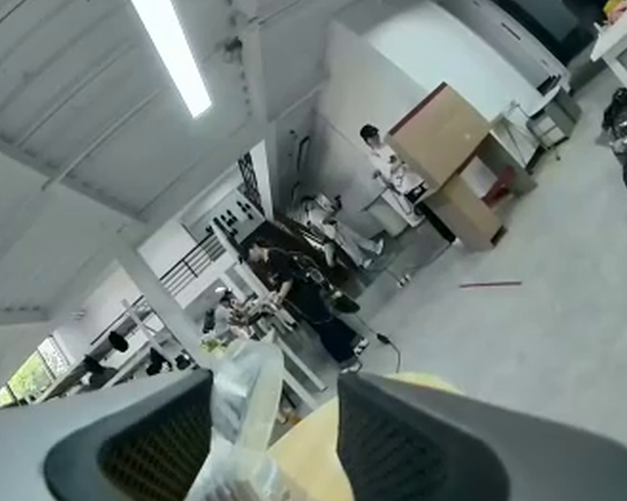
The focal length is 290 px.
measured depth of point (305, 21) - 101 in
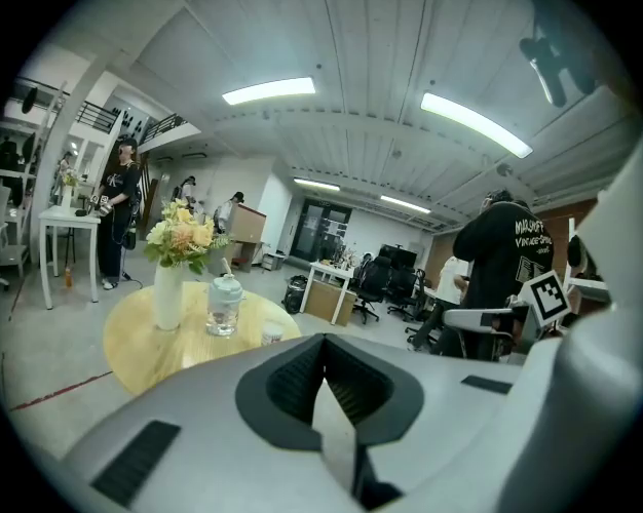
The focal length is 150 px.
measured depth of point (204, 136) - 92 in
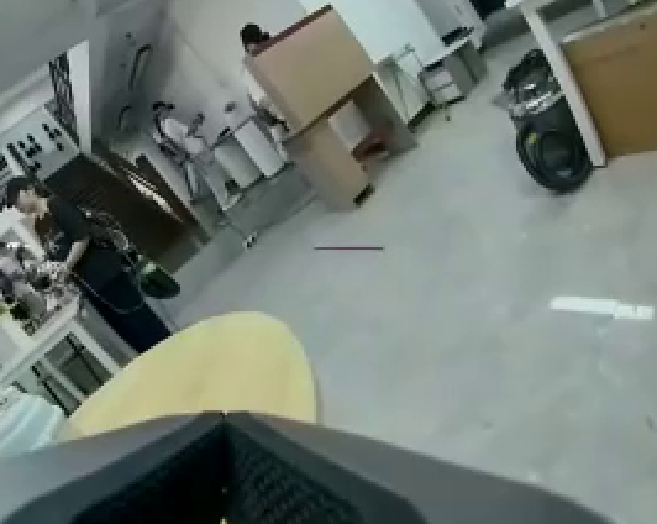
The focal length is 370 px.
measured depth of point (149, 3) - 128 in
